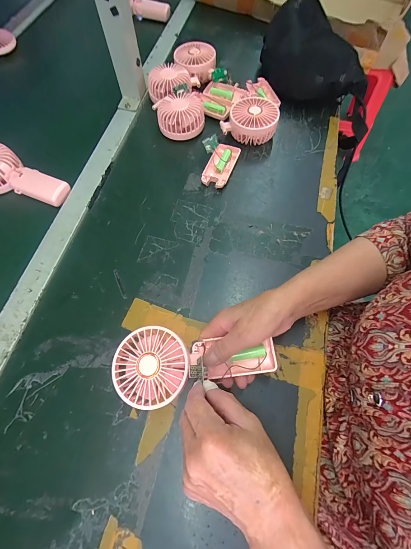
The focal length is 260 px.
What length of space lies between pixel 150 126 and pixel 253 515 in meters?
0.621

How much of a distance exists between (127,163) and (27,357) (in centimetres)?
36.8

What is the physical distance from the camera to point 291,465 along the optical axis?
11.38 inches

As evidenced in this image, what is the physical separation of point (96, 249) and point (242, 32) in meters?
0.707

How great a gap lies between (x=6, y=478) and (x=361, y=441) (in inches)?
15.03

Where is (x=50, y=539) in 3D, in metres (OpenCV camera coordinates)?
(-0.163, 0.277, 0.269)

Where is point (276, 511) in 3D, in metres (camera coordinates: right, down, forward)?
(0.052, 0.175, 0.189)

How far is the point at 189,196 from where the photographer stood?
1.480ft

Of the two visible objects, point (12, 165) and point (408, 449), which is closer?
point (408, 449)

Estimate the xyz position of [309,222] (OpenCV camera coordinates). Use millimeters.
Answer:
(169, -85, 419)

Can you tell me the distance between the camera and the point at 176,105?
1.585ft

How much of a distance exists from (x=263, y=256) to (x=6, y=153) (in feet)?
1.585

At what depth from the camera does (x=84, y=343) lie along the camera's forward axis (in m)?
0.350

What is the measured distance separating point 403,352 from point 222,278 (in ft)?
0.751

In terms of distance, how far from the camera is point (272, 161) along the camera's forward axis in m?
0.481

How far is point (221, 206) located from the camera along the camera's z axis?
1.444ft

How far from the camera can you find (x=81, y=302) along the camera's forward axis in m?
0.375

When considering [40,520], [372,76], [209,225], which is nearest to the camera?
[40,520]

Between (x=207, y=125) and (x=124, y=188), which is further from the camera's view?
(x=207, y=125)

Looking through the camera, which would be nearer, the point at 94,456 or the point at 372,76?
the point at 94,456

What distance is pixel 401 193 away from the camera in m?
1.475

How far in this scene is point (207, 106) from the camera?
1.729 ft

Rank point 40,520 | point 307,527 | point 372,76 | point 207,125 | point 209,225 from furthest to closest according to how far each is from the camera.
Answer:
point 372,76, point 207,125, point 209,225, point 40,520, point 307,527
